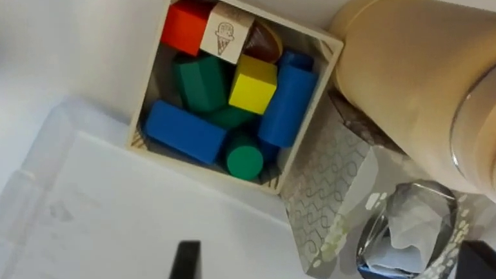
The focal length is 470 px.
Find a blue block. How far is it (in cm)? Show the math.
Location: (175, 128)
Edges: (149, 115), (220, 149)
Size in pixels = √((220 - 149)² + (149 - 115)²) = 79 px
True size ≈ 6.1 cm
Distance from the camera = focal length × true size / size in pixels = 470 × 6.1 / 79 = 36.3 cm
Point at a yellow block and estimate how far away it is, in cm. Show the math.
Location: (256, 73)
Edges: (246, 109), (261, 61)
Size in pixels = √((261 - 246)² + (109 - 61)²) = 50 px
True size ≈ 3.9 cm
Distance from the camera = focal length × true size / size in pixels = 470 × 3.9 / 50 = 36.7 cm
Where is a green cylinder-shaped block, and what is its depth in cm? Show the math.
Location: (244, 157)
Edges: (244, 134), (244, 179)
Size in pixels = 179 - 134 = 45 px
True size ≈ 3.7 cm
Distance from the camera = focal length × true size / size in pixels = 470 × 3.7 / 45 = 38.6 cm
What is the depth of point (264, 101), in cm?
36.5
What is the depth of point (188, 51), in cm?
35.2
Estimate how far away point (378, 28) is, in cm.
31.7
